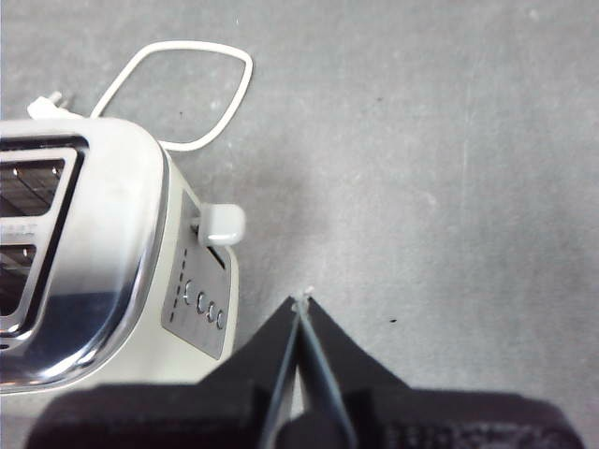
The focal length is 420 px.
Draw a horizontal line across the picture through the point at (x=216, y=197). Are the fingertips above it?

No.

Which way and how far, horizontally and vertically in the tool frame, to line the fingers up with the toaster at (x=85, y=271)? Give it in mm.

Left 105 mm, then down 22 mm.

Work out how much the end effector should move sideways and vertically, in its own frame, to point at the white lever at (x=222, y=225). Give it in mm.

Left 52 mm, then down 24 mm.

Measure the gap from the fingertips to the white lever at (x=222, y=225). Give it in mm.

140 mm.

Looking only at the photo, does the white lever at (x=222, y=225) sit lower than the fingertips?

No.

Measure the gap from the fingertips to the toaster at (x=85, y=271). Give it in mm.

126 mm.

